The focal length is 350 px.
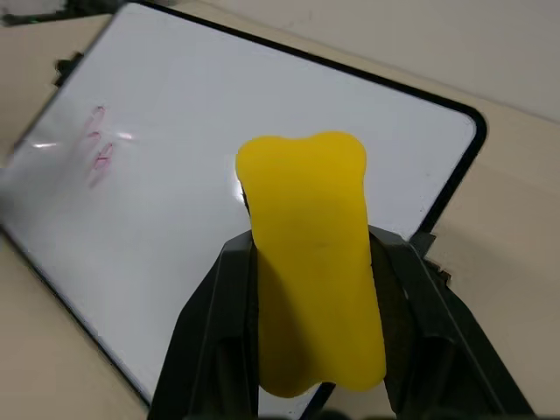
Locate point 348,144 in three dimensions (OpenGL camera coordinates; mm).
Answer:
(21, 18, -98)

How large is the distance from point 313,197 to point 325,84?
0.361 feet

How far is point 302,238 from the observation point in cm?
8.7

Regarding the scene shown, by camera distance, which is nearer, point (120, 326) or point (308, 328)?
point (308, 328)

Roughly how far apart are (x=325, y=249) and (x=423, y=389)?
0.036 m

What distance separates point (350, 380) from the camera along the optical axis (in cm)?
8.0

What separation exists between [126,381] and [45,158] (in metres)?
0.166

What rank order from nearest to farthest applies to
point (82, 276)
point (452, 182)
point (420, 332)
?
point (420, 332)
point (452, 182)
point (82, 276)

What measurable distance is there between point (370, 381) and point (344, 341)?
1.0 centimetres

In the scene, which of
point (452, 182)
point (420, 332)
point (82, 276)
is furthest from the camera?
point (82, 276)

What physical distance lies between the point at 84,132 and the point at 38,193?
0.172 ft

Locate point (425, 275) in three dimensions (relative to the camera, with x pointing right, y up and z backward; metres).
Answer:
(0.031, -0.014, -0.071)

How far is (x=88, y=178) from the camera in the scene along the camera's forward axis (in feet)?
0.725

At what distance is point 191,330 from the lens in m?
0.064

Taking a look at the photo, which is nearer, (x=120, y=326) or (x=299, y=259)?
(x=299, y=259)

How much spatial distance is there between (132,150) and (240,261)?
16.4cm

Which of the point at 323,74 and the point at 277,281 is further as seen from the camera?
the point at 323,74

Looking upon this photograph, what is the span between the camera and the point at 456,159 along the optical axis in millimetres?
146

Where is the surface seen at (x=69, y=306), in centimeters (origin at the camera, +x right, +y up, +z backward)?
(-11.8, -5.6, -19.6)

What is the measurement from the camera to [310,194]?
0.296 feet

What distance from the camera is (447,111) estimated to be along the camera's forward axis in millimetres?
156

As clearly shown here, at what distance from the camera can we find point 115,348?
179 mm

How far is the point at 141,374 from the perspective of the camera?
0.557 feet
